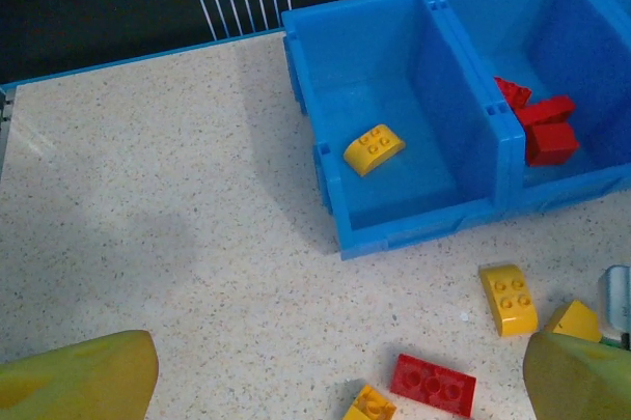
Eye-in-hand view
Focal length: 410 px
Someone faces the lens and wants the yellow brick @ (505,288). Starting from the yellow block @ (379,144), which way should they reach, their left or right?
left
Which side of the yellow brick @ (505,288) is the yellow block @ (379,144) not on, right or left?
right
